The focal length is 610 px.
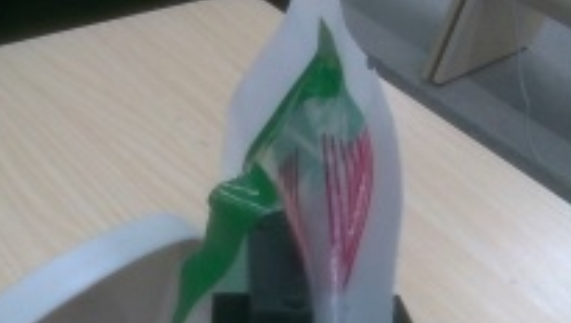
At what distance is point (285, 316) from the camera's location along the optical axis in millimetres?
79

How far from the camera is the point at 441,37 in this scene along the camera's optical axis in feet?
6.071

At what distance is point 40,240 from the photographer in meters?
0.353

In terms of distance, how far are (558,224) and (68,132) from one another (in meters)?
0.374

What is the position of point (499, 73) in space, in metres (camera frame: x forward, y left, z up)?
(2.114, -0.711, 0.288)

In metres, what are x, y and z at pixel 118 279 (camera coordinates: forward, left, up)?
(0.129, 0.037, -0.026)

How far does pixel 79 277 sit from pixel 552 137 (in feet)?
6.393

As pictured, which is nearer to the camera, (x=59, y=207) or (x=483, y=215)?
(x=59, y=207)

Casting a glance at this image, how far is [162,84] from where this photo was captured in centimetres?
50.4

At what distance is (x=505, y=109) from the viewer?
6.386 feet

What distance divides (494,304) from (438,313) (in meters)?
0.042

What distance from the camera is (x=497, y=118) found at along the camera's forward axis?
1.901m

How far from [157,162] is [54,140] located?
0.076 m

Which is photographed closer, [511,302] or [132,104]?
[511,302]

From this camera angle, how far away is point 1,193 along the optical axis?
377 millimetres

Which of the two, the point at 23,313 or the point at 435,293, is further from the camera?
the point at 435,293

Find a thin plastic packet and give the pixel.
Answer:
(335, 246)

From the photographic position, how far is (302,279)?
0.086m
